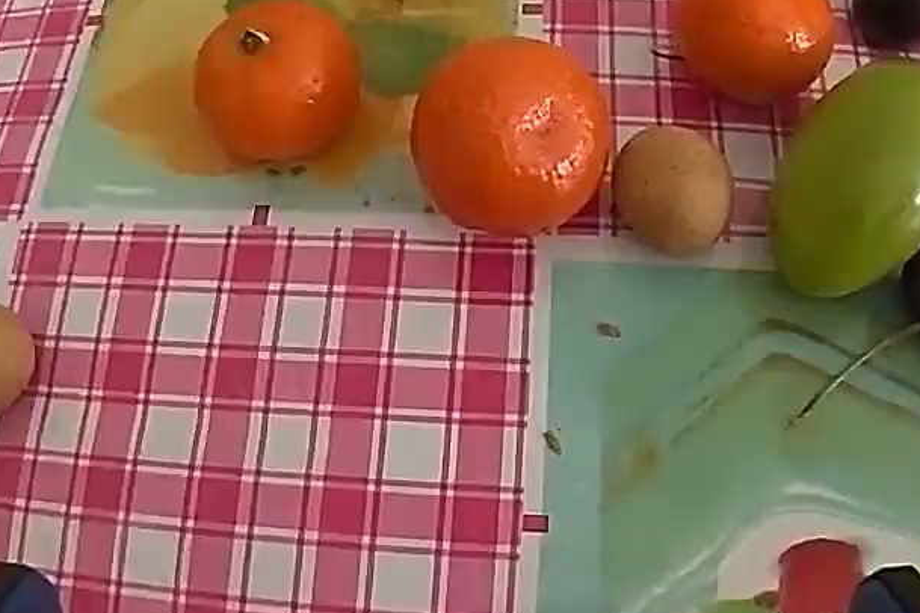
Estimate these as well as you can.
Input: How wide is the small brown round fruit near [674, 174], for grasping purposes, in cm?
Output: 2.4 cm
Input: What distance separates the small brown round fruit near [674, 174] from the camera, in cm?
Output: 17.6 cm
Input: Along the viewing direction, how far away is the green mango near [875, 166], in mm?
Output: 167 mm
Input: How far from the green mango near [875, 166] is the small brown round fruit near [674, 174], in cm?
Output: 4.1 cm
